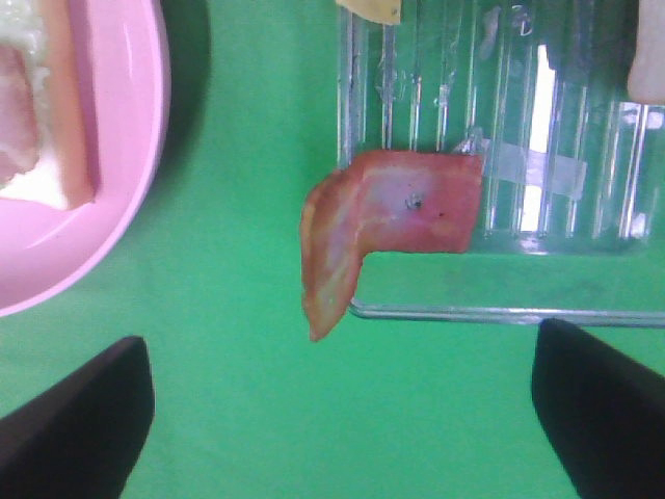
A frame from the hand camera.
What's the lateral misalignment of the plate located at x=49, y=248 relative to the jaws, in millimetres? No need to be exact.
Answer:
Approximately 119 millimetres to the left.
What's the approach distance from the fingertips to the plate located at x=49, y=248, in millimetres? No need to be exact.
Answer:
Around 108 millimetres forward.
